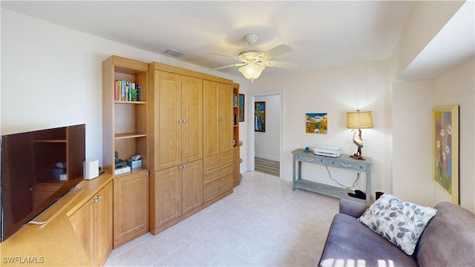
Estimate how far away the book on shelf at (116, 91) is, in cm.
214.8
